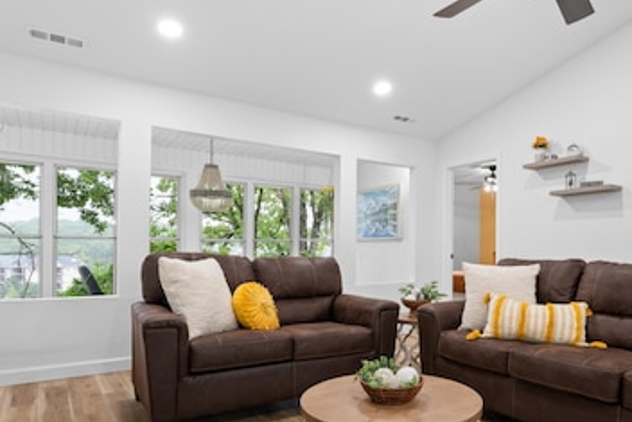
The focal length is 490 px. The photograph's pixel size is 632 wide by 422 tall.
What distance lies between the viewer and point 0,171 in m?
5.73

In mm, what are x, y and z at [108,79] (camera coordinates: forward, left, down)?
(4346, 1609, -1030)

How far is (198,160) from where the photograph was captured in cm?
685

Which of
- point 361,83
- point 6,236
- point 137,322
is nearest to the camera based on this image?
point 137,322

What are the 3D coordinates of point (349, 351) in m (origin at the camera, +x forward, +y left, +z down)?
(3.25, -0.24, 0.95)

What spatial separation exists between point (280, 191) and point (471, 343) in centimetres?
487

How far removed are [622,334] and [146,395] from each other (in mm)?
2710

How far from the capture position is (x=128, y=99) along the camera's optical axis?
4404 millimetres

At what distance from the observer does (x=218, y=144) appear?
6.43m

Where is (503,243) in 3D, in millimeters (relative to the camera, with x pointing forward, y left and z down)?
(4948, -2017, 346)

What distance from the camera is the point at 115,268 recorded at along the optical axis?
430cm

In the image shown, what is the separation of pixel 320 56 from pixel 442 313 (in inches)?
95.7

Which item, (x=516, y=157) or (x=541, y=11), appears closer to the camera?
(x=541, y=11)

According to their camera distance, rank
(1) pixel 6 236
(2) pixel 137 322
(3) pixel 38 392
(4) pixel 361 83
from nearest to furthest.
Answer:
(2) pixel 137 322, (3) pixel 38 392, (4) pixel 361 83, (1) pixel 6 236

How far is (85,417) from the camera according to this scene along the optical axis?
3.13 metres

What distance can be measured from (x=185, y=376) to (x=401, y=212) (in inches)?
166

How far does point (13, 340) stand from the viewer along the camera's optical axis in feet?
12.9

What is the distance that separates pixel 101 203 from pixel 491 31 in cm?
456

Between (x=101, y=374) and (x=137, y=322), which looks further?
(x=101, y=374)

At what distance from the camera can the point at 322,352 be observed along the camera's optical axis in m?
3.15

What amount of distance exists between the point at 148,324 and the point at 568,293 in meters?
2.52

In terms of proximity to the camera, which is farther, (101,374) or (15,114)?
(15,114)

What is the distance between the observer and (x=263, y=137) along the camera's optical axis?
4.99 meters
